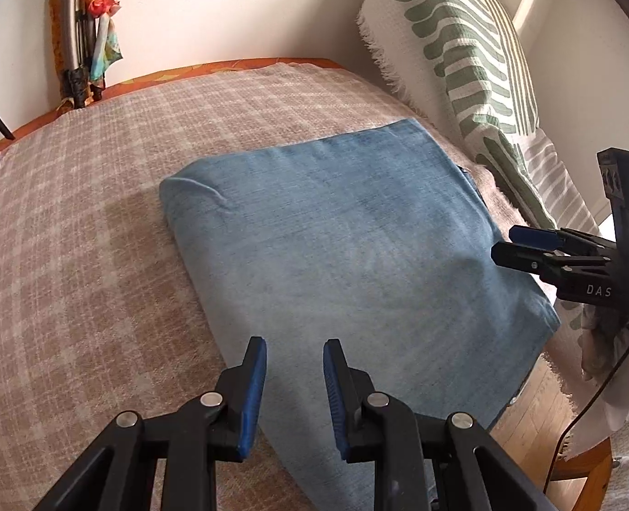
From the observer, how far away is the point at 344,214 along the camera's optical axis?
0.187m

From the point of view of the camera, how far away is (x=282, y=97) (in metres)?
0.353

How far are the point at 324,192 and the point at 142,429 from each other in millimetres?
173

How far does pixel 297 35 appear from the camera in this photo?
460mm

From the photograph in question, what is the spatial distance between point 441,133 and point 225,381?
50.0 centimetres

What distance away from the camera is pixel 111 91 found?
12.14 inches

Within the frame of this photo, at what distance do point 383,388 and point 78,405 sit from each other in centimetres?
18.7

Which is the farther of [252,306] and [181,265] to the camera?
[181,265]

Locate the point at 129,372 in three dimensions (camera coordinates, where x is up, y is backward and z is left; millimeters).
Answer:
(-70, -132, 111)

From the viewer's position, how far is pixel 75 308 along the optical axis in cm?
14.1

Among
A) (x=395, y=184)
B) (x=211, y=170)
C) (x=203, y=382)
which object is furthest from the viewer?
(x=395, y=184)

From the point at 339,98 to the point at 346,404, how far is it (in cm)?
43.4

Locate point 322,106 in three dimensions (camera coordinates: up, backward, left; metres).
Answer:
(0.214, -0.361, -0.015)

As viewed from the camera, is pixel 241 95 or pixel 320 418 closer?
pixel 320 418

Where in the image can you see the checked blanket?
[42, 262]

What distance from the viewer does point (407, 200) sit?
205 millimetres

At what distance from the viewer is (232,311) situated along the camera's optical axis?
145 mm

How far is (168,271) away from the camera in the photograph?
0.176 metres
